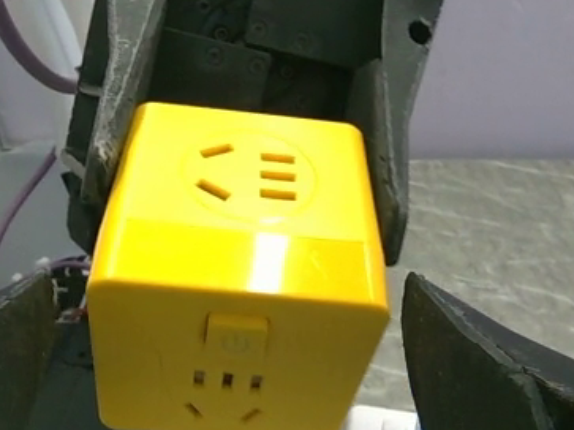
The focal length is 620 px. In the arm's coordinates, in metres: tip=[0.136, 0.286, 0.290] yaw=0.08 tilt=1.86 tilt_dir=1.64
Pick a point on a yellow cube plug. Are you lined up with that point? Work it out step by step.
Yellow cube plug: pixel (239, 304)
Spot straight below the gripper: (223, 290)
Offset right in the picture ≈ 0.005 m
Offset up in the picture ≈ -0.025 m
Picture right, in the arm's axes = (cos(yaw), sin(yaw)) = (cos(0.08), sin(0.08)) = (0.997, 0.080)
Picture up, in the arm's axes = (-sin(yaw), cos(yaw)) = (-0.080, 0.997)
Move = offset right × picture right + offset up × picture up = 0.005 × (0.997, 0.080) + (-0.025) × (-0.080, 0.997) = (0.007, -0.025) m
Goal = tip + move = (0.136, 0.286) + (0.007, -0.025) = (0.143, 0.261) m
Distance to move = √(0.007² + (-0.025)²) = 0.026 m
Lined up (within 0.02 m)? 0.026 ≥ 0.02, so no
